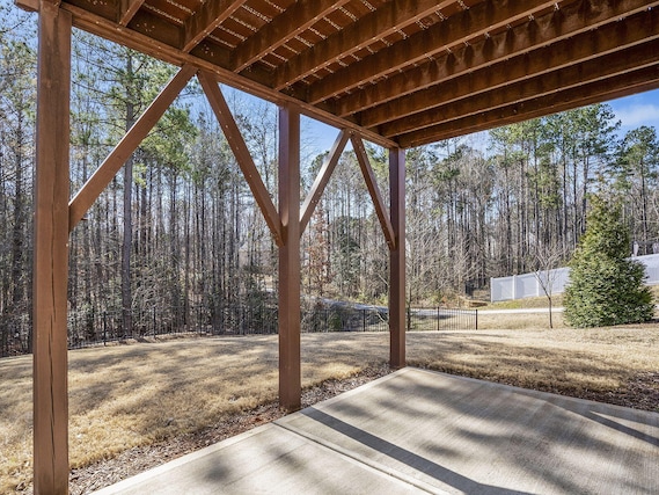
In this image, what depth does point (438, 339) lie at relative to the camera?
7073mm

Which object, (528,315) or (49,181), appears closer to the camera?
(49,181)

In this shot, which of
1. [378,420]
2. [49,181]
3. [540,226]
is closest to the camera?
[49,181]

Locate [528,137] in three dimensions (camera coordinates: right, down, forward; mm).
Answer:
(11850, -6563, 20809)

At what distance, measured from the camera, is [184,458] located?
2.35m

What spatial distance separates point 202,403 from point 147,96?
842 centimetres

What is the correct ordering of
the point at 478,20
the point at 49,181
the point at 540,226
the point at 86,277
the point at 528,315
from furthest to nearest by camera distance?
the point at 540,226 → the point at 528,315 → the point at 86,277 → the point at 478,20 → the point at 49,181

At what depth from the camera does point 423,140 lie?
179 inches

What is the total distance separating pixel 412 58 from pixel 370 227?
17.6m

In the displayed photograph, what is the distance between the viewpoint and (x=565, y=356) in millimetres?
5366

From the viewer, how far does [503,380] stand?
421 centimetres

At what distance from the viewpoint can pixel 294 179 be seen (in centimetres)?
330

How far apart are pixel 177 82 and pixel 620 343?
814 centimetres

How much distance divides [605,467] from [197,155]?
44.8ft

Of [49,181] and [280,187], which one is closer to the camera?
[49,181]

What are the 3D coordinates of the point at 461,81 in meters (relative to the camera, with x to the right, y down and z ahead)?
(1.25, -1.57, 3.29)

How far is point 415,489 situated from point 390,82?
3.29m

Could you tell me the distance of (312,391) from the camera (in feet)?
12.6

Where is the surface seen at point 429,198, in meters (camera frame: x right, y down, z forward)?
(5.00, -2.45, 17.46)

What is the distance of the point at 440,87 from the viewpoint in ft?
11.3

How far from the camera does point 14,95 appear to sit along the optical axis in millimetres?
7848

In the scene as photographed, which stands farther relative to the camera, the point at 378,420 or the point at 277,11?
the point at 378,420

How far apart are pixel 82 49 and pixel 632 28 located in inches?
447
